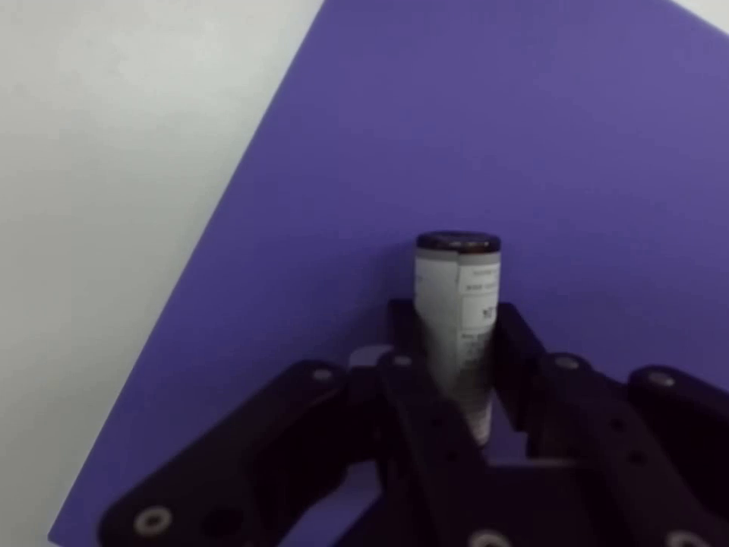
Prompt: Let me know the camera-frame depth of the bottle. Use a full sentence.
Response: In this image, the depth of the bottle is roughly 0.150 metres.

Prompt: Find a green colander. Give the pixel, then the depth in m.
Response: I can't find the green colander in this picture.

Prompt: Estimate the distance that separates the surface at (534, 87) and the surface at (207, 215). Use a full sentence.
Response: From the surface at (534, 87) to the surface at (207, 215) it is 0.108 metres.

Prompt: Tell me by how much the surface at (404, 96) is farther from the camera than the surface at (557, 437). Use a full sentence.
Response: The depth gap between the surface at (557, 437) and the farther surface at (404, 96) is 0.057 metres.

